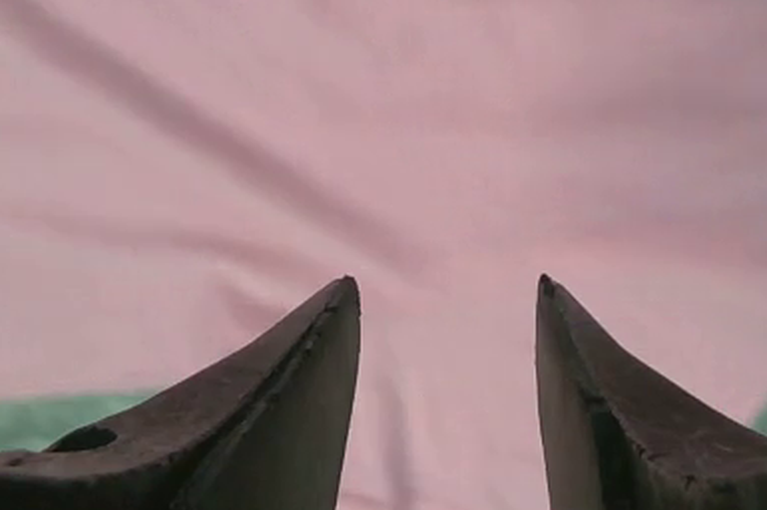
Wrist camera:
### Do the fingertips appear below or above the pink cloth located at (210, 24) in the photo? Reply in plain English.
In the photo, the fingertips are below the pink cloth located at (210, 24).

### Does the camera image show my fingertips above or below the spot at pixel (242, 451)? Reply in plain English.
The fingertips appear above the spot at pixel (242, 451) in the camera image.

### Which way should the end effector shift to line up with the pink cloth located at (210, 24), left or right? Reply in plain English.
The lateral correction needed for the pink cloth located at (210, 24) is to the left.

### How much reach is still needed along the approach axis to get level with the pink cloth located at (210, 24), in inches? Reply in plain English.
Looking down the gripper's axis, the fingertips are behind the pink cloth located at (210, 24) by 4.3 inches.

